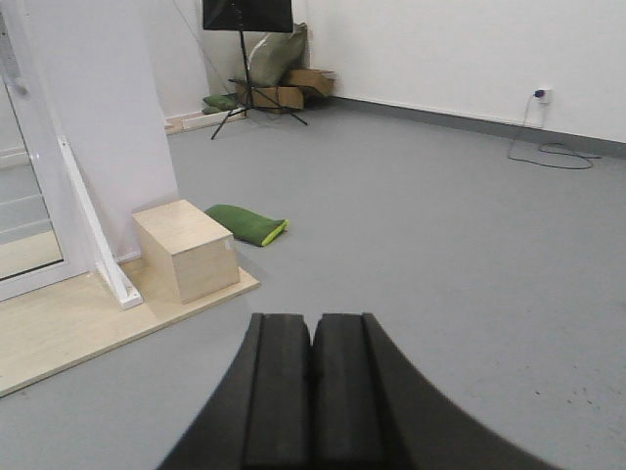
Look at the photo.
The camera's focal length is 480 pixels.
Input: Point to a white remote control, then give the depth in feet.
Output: Not visible
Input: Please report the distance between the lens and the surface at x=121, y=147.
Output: 6.5 ft
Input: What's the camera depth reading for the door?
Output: 6.2 ft
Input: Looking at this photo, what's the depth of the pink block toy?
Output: Not found
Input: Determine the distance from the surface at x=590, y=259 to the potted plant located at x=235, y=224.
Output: Not in this picture
